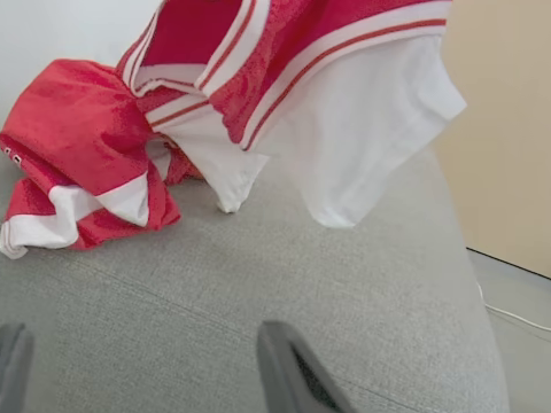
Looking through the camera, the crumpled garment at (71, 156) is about 0.388 meters away.
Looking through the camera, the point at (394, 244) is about 0.539 meters away.
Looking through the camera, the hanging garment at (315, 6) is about 0.379 meters away.
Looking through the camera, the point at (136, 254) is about 0.407 meters away.
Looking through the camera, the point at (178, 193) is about 0.480 meters away.
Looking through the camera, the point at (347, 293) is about 0.444 meters away.
